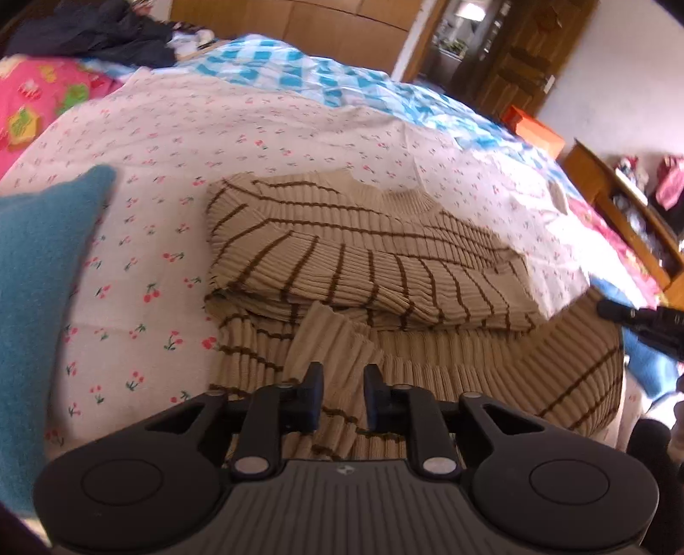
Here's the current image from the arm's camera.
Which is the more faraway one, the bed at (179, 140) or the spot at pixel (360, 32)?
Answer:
the spot at pixel (360, 32)
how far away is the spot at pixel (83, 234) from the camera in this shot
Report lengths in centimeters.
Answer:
around 20.3 centimeters
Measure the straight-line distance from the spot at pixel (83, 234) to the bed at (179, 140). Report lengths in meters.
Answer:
around 0.210 meters
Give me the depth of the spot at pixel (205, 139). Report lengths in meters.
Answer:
around 0.376 meters
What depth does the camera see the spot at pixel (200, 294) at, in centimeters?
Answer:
around 22.9 centimeters
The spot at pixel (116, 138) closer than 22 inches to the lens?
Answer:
yes
